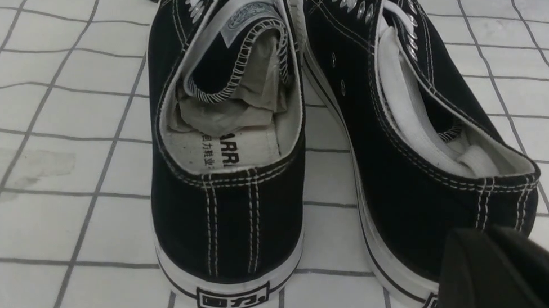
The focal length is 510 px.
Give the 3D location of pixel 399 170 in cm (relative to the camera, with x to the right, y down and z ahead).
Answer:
(4.9, 0.6, 19.9)

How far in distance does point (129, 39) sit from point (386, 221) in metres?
0.23

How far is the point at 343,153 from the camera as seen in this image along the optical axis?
0.29 m

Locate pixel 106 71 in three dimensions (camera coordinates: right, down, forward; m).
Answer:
(-0.109, -0.054, 0.332)

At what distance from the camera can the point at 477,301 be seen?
0.09 metres

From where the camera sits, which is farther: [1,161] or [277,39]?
[1,161]

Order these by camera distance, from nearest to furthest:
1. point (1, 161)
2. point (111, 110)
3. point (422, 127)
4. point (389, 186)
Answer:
point (389, 186)
point (422, 127)
point (1, 161)
point (111, 110)

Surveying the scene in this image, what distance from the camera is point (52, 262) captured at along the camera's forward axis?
23.5 cm

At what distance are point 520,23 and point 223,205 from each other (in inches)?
13.09

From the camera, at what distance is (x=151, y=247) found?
0.796 feet

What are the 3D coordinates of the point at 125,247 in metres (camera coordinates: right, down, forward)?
(-0.070, 0.044, 0.242)

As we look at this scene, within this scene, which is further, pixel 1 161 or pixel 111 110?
pixel 111 110

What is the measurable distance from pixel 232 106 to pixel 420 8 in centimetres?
13.0

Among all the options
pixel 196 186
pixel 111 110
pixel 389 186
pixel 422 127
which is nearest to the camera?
pixel 196 186

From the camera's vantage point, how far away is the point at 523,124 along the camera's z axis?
1.038 ft

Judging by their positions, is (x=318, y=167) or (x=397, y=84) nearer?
(x=397, y=84)

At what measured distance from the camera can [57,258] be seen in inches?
9.28

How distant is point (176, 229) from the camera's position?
0.19 metres

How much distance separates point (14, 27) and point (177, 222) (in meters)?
0.25

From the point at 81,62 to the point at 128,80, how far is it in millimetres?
37

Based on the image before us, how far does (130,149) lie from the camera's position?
285 mm

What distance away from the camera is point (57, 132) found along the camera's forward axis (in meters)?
0.29

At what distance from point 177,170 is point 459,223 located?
4.02 inches
